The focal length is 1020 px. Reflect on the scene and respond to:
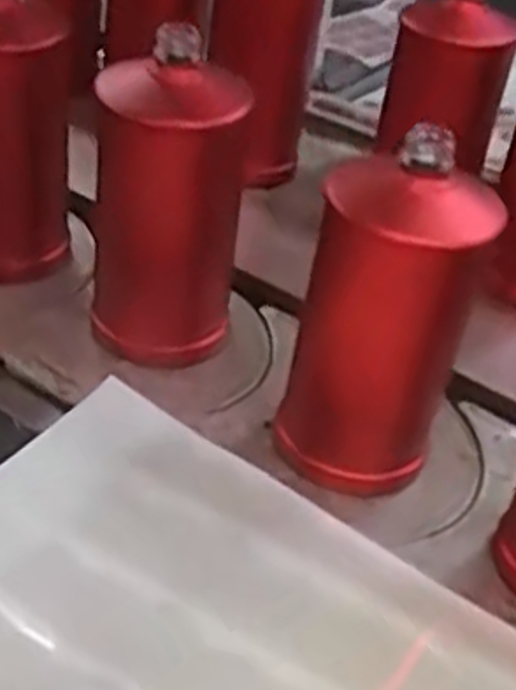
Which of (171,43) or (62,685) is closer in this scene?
(62,685)

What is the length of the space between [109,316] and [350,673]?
31.9 centimetres

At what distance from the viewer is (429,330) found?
0.531 metres

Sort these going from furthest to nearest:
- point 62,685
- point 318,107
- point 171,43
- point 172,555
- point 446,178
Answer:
point 318,107, point 171,43, point 446,178, point 172,555, point 62,685

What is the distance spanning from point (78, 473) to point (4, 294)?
0.806ft

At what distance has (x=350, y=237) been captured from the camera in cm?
51.3

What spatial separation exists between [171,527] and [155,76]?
9.99 inches

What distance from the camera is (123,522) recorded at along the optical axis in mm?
457

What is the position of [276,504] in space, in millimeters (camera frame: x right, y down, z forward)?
(9, 78, 492)

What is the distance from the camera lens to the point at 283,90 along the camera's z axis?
0.816 meters

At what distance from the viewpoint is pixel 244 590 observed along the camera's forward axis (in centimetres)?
43.8

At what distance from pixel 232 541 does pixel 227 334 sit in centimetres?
23.0

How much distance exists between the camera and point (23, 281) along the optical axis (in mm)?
701

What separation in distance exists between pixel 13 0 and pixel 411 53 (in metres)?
0.298

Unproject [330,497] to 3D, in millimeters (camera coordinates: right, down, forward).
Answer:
(41, 85, 564)

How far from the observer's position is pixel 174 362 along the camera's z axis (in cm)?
64.8

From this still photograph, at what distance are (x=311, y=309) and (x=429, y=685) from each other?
0.713 ft

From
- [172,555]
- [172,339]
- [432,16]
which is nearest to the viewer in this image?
[172,555]

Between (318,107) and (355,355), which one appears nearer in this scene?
(355,355)

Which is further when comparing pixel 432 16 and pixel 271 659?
pixel 432 16

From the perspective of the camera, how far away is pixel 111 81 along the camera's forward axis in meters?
0.582

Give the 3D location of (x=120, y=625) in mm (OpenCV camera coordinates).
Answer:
(-57, 117, 411)

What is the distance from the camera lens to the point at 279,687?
39.9 cm
